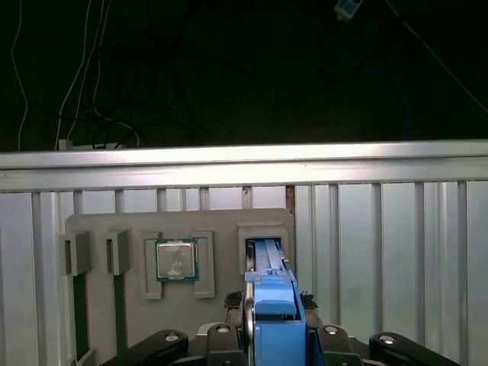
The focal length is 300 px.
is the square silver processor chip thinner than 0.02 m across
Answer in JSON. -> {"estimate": false}
